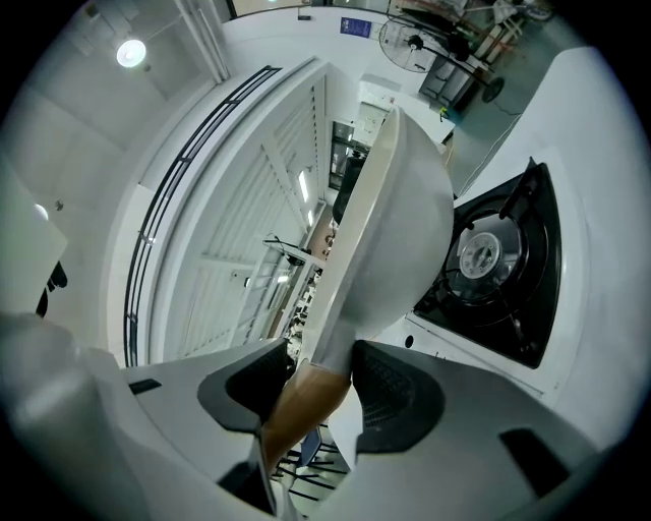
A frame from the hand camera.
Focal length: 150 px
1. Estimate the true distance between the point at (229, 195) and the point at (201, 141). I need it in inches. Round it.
roughly 42 inches
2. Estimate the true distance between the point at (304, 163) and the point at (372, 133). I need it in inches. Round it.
roughly 78 inches
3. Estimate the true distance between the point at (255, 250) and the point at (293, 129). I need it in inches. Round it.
roughly 107 inches
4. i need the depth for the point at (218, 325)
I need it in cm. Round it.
roughly 290 centimetres
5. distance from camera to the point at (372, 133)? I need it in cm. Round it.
roughly 246 centimetres
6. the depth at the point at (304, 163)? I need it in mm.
roughly 3740 millimetres
